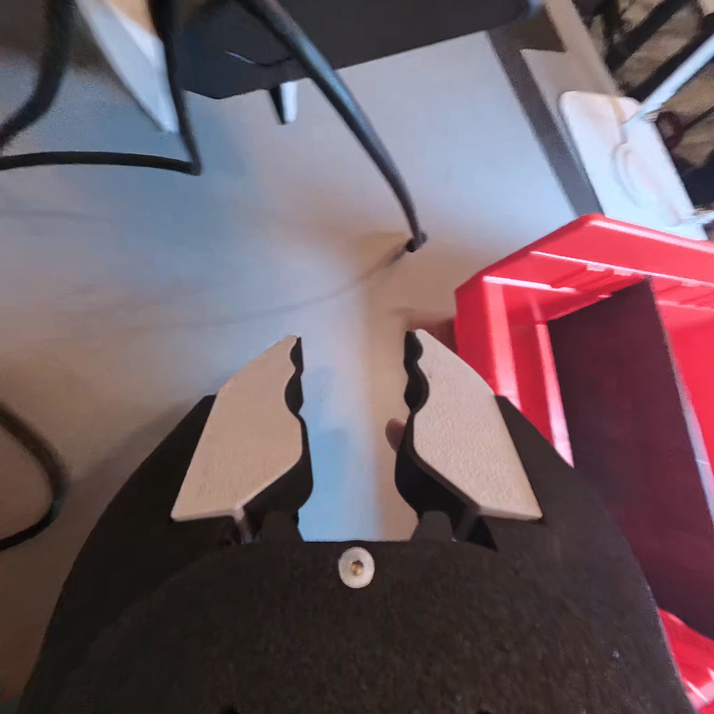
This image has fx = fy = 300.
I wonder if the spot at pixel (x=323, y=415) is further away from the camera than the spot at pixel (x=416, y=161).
no
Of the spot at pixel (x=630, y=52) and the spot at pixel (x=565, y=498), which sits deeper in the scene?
the spot at pixel (x=630, y=52)
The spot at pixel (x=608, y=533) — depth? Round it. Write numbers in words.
two inches
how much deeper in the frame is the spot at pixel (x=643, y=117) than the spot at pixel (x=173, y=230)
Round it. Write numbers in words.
seven inches
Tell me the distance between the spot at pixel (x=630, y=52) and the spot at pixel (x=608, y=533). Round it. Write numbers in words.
eighty-six inches
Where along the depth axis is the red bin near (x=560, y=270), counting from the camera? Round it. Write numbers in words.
seven inches
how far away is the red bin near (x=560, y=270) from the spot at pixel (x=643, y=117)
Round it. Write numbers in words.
fourteen inches
